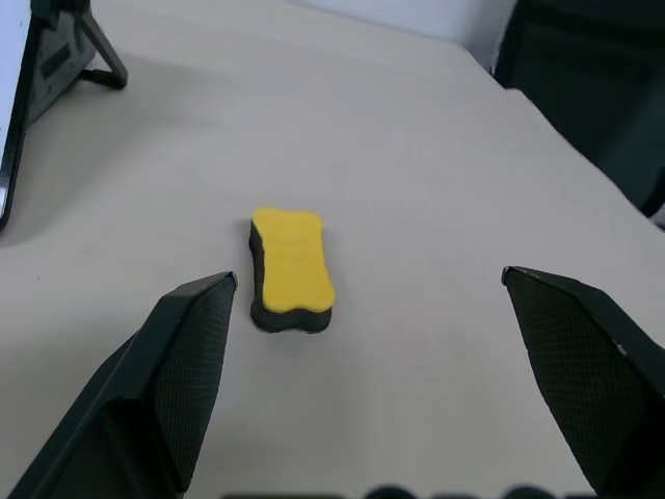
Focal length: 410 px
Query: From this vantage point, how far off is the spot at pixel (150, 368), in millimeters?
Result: Somewhere near 61 mm.
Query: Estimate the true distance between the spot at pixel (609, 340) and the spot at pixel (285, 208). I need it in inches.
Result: roughly 7.3 in
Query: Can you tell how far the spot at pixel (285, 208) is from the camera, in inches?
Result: The spot at pixel (285, 208) sits about 9.2 in away.
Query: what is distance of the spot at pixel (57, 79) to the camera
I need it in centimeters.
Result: It's about 23.5 cm away.
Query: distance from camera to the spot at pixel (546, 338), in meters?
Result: 0.085 m or so.
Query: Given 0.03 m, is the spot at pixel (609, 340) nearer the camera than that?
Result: No
